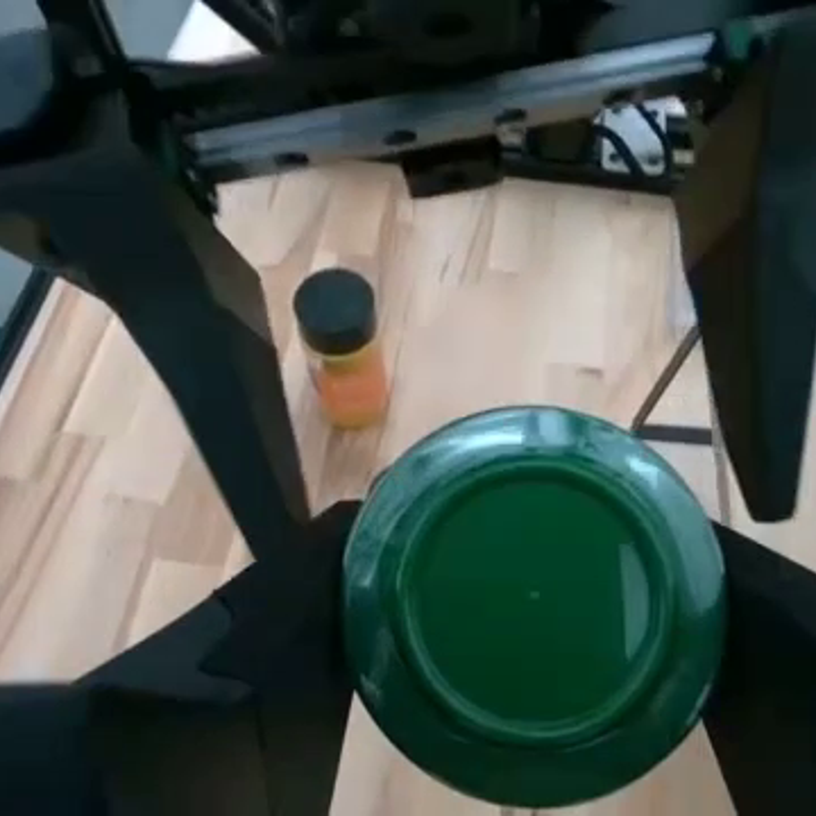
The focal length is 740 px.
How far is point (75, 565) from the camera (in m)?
0.443
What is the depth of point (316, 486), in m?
0.471
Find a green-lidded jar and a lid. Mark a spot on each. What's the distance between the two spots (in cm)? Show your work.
Green-lidded jar: at (536, 570), depth ≈ 8.3 cm
Lid: at (336, 309), depth ≈ 39.8 cm
Offset in the image plane ≈ 10.3 cm
Depth offset = 39.8 - 8.3 = 31.5 cm
Straight-line distance = sqrt(offset in the image plane^2 + depth offset^2) = sqrt(10.3^2 + 31.5^2) = 33.1 cm
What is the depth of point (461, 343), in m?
0.524
